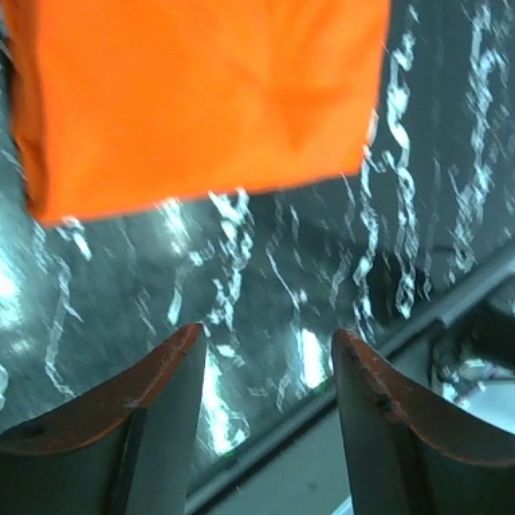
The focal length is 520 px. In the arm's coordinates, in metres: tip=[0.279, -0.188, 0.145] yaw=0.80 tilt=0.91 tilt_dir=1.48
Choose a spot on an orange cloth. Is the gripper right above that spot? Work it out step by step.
Orange cloth: pixel (189, 69)
Where the gripper would land: (62, 236)
Error right in the picture ~ 0.052 m
Error up in the picture ~ 0.073 m
Picture right, in the arm's axes = (cos(yaw), sin(yaw)) = (cos(0.80), sin(0.80)) = (0.697, 0.717)
Picture up, in the arm's axes = (-sin(yaw), cos(yaw)) = (-0.717, 0.697)
Move = error right * picture right + error up * picture up = 0.052 * (0.697, 0.717) + 0.073 * (-0.717, 0.697) = (-0.016, 0.088) m
New position = tip + move = (0.279, -0.188) + (-0.016, 0.088) = (0.263, -0.100) m
Length of the move = sqrt((-0.016)**2 + 0.088**2) = 0.089 m
Lined up (within 0.02 m)? 0.089 >= 0.02, so no
